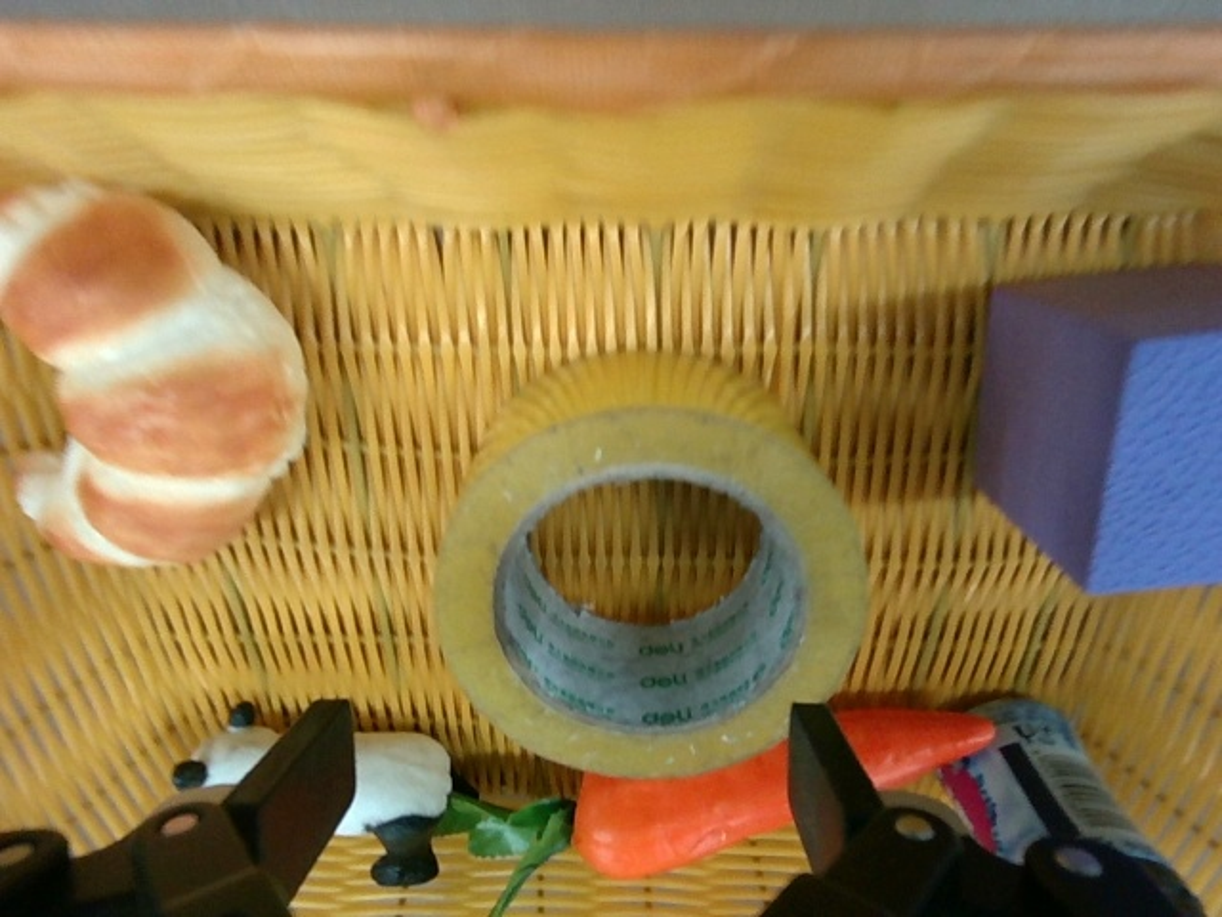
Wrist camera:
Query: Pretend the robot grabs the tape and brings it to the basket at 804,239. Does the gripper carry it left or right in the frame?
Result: right
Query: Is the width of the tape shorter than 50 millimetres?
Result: nope
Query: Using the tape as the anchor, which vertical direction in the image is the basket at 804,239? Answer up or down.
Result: up
